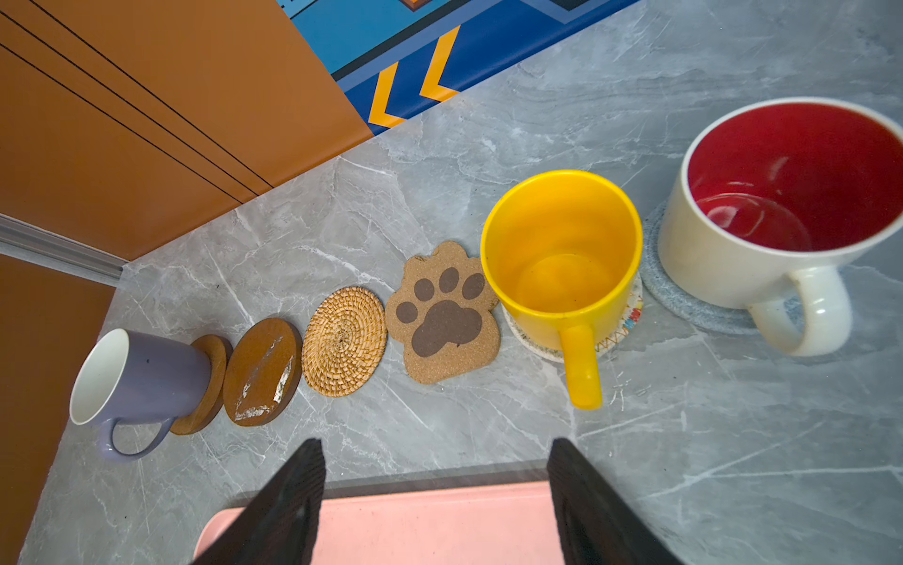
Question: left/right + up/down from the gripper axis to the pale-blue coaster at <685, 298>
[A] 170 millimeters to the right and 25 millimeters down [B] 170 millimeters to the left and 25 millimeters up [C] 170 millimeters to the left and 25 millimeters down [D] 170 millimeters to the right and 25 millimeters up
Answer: A

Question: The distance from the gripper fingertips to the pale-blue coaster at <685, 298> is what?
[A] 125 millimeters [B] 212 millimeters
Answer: B

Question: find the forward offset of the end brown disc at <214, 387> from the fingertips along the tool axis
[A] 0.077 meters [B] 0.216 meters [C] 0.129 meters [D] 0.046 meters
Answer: B

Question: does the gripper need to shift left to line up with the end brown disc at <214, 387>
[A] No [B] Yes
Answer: B

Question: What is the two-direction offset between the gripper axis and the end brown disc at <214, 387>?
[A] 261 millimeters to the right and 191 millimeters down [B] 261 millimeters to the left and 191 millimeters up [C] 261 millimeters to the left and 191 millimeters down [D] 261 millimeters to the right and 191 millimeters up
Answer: C

